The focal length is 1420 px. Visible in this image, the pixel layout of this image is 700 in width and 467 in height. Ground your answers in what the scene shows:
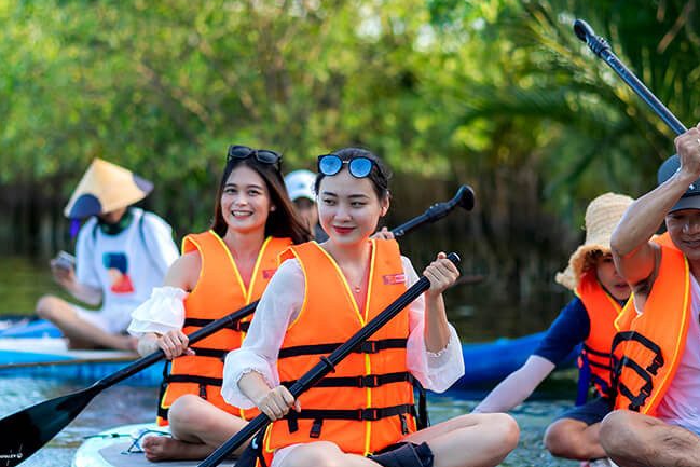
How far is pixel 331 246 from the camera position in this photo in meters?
4.63

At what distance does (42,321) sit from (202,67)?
1029cm

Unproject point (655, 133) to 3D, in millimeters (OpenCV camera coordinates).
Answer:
(2627, -863, 12178)

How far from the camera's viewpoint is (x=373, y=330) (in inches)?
176

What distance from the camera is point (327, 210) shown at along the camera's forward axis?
4.50 metres

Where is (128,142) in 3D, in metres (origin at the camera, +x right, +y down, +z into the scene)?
(-3.20, -1.31, 20.59)

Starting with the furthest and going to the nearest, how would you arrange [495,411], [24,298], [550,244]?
[550,244]
[24,298]
[495,411]

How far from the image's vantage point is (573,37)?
466 inches

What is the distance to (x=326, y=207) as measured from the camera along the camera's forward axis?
450 centimetres

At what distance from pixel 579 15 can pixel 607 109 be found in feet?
3.88

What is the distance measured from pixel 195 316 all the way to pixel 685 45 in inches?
309

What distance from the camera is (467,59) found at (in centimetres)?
1946

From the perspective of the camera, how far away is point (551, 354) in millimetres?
5586

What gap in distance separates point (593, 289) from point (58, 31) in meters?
15.2

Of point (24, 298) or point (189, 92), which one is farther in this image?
point (189, 92)

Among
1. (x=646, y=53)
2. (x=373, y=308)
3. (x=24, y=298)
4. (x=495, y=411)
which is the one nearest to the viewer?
(x=373, y=308)

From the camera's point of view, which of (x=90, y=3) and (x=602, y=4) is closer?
(x=602, y=4)

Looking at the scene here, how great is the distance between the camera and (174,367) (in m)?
5.52

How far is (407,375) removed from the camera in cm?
467

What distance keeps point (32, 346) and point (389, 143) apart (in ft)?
36.6

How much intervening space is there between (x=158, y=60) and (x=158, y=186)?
2523 millimetres

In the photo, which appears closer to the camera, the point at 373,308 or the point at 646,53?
the point at 373,308

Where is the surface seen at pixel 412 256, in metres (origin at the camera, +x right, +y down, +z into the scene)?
(0.79, 0.29, 18.01)
